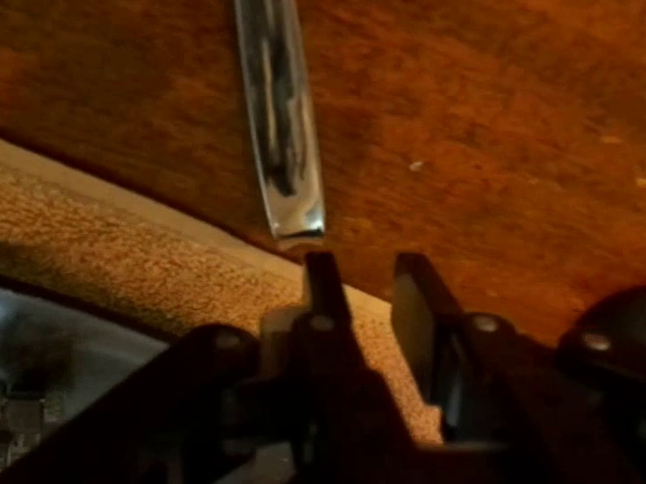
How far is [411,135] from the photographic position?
18.5 cm

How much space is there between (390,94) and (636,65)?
0.209ft

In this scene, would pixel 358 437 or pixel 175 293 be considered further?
pixel 175 293

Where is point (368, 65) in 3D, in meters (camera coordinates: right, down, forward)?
(0.011, -0.045, 0.168)

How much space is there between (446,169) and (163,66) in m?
0.086

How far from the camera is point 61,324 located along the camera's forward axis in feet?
0.635

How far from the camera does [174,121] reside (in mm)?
170

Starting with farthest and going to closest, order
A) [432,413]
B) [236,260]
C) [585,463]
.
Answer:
[432,413], [236,260], [585,463]

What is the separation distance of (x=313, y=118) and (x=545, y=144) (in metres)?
0.069

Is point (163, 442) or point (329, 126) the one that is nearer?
point (163, 442)

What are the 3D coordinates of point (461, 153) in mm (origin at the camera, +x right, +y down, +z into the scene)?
(39, -25, 192)

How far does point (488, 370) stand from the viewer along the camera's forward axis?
0.110 metres

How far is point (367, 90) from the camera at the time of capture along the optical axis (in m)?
0.173

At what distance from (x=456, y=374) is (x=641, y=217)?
0.123m

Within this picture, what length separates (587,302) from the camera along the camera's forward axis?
249 mm

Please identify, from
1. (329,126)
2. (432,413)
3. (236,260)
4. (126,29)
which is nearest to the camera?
(126,29)

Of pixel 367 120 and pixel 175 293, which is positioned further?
pixel 175 293

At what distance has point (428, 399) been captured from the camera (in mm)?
147

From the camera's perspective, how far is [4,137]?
0.544 ft

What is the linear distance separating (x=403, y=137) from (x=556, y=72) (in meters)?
0.042

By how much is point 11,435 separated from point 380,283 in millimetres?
138

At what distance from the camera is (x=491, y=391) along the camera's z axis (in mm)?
107

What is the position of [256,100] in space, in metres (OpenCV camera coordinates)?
(-0.017, -0.036, 0.163)
